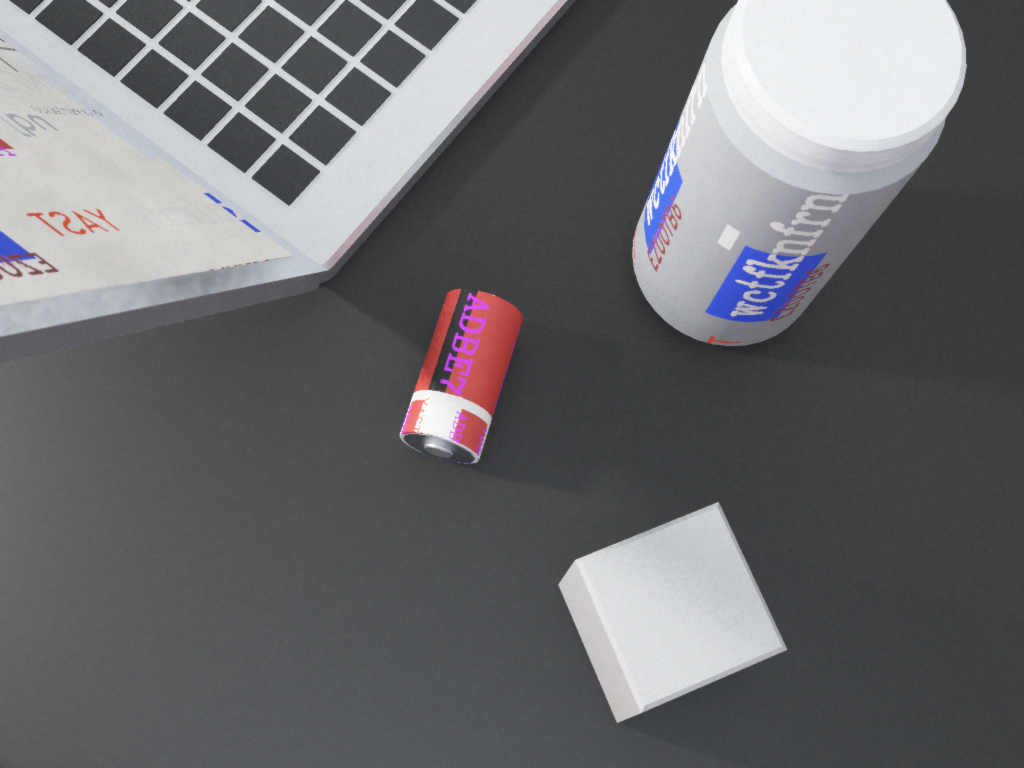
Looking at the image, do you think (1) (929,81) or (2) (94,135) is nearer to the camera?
(1) (929,81)

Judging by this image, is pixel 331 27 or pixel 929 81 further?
pixel 331 27

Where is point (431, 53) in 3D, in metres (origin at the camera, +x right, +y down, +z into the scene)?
(-0.028, -0.114, 0.459)

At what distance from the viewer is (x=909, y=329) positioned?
454 millimetres

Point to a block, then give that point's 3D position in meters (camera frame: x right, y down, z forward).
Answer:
[669, 611], at (0.044, 0.064, 0.371)

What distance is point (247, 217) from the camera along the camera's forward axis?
0.430m

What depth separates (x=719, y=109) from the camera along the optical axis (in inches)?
13.21

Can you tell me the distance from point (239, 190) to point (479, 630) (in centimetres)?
16.4

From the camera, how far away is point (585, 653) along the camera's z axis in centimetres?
41.1

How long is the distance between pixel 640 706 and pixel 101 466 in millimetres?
184

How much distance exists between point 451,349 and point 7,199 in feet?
0.457

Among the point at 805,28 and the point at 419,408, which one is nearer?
the point at 805,28

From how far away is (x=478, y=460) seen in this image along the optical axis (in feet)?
1.362

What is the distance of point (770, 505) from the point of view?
431mm

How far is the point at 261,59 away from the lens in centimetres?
45.3

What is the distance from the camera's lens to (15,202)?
332 mm

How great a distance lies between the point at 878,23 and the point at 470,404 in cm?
16.2

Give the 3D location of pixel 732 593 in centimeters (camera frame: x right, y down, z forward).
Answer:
(6.2, 5.9, 37.4)
